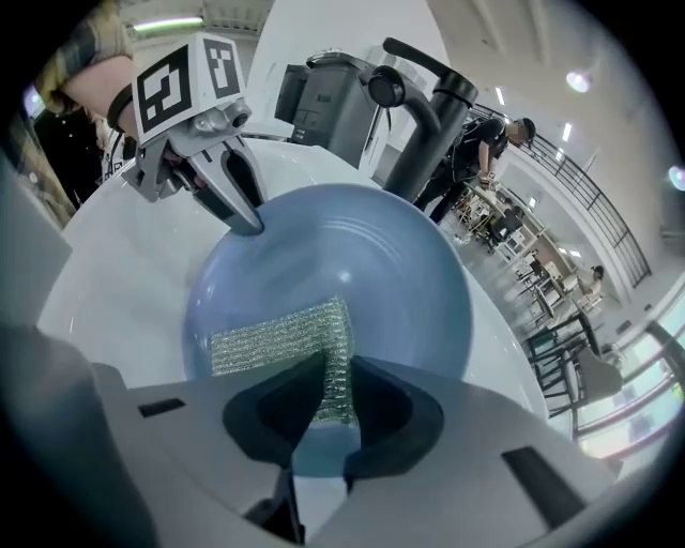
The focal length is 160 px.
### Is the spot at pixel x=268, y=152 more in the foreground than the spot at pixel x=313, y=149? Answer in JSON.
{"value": true}

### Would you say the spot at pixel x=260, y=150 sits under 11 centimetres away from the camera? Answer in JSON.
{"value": false}

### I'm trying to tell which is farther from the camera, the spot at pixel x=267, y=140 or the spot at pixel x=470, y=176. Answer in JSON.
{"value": "spot at pixel x=470, y=176"}

